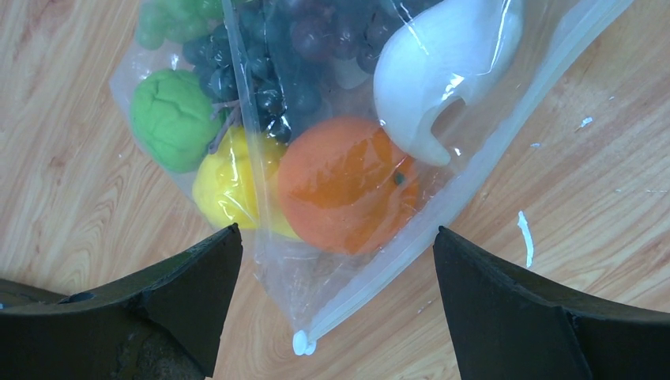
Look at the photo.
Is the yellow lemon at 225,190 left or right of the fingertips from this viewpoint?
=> left
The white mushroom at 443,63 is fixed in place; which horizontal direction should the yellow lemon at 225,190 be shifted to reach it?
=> right
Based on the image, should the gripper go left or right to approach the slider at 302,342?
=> left
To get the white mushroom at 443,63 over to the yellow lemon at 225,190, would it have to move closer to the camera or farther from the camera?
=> farther
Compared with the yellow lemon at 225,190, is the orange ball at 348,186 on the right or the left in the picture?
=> right
